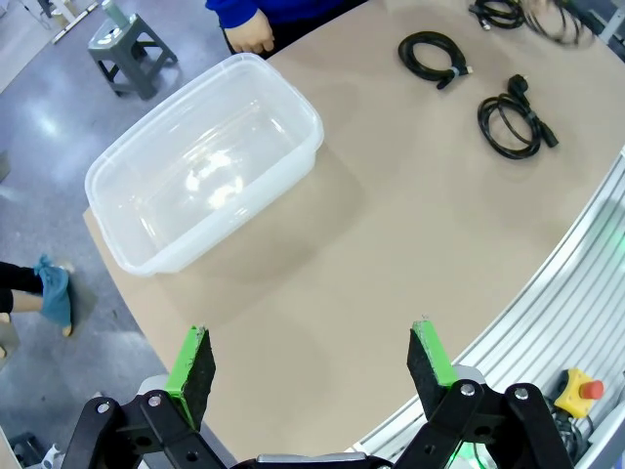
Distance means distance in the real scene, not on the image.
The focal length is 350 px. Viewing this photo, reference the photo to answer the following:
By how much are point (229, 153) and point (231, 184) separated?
5.5cm

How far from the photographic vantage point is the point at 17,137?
1854 millimetres

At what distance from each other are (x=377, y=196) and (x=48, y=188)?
2.048 meters

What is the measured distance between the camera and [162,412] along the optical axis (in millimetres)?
88

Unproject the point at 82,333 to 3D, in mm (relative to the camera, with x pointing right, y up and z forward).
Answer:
(-1131, -450, 1465)

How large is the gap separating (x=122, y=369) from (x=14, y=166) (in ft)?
5.466

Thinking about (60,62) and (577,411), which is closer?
(577,411)

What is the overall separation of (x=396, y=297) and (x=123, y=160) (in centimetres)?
46.5

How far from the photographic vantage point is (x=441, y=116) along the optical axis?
21.66 inches

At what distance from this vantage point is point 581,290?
1.930 ft

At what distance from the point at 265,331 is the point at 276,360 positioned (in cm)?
4.4

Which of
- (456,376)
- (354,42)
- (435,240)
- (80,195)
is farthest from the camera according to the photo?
(80,195)

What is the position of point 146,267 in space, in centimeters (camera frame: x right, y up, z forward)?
(-20.8, -3.1, 41.7)

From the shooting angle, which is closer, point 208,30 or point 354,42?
point 354,42

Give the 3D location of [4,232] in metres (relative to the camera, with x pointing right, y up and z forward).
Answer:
(-1.978, 0.070, 1.670)

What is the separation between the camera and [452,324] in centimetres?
47.1

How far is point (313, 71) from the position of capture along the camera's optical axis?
598mm

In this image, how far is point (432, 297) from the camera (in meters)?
0.484

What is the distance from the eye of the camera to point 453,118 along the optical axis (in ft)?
1.796

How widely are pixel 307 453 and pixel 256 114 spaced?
0.542 metres

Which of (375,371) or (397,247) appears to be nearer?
(375,371)

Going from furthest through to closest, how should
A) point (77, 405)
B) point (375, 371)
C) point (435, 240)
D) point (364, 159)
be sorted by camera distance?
point (77, 405) → point (364, 159) → point (435, 240) → point (375, 371)

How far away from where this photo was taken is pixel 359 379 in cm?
46.8
